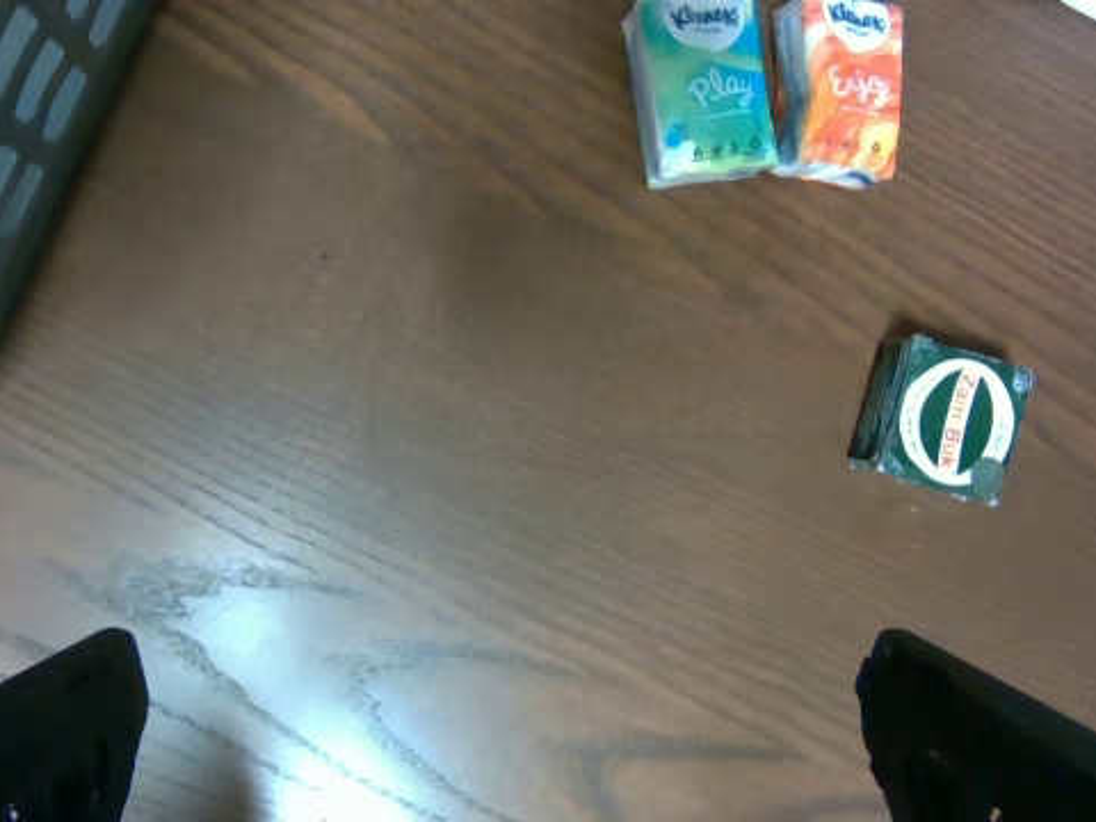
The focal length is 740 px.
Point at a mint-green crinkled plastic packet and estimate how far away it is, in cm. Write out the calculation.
Pixel: (697, 44)
Edges: (635, 97), (767, 79)
Span in pixels = √((767 - 635)² + (97 - 79)²) = 133 px
Real span ≈ 5.4 cm
Distance from the camera = focal length · real span / span in pixels = 740 · 5.4 / 133 = 30.0 cm
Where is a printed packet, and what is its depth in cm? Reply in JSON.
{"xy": [839, 35], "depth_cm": 30.2}
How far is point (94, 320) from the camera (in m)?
0.305
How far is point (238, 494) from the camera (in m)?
0.314
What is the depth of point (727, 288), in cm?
33.6
